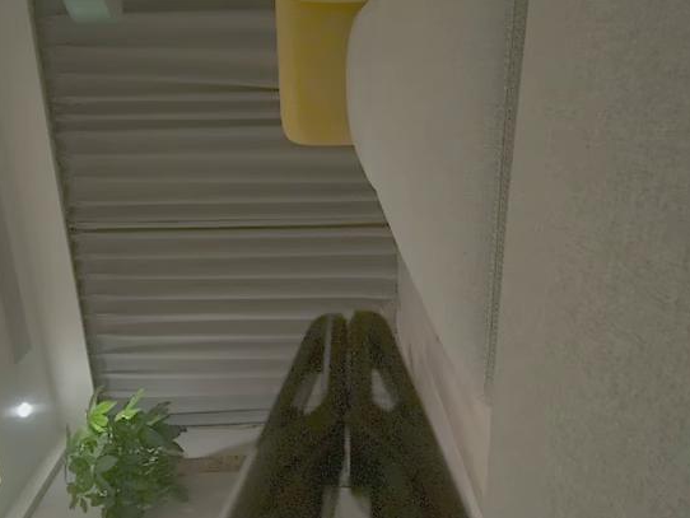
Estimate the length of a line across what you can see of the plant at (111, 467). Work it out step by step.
Physical span ≈ 74.7 cm
Edge pixels: (70, 501), (170, 422)
Apparent span = √((170 − 70)² + (501 − 422)²) = 127 px
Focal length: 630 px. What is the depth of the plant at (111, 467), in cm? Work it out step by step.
Depth = focal length × physical span / apparent span = 630 × 74.7 / 127 = 370.6 cm
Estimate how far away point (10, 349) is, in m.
3.762
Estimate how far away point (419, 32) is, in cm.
83.9
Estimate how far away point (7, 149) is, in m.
3.617
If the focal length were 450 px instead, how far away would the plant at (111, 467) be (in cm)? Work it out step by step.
Depth = focal length × physical span / apparent span = 450 × 74.7 / 127 = 264.7 cm
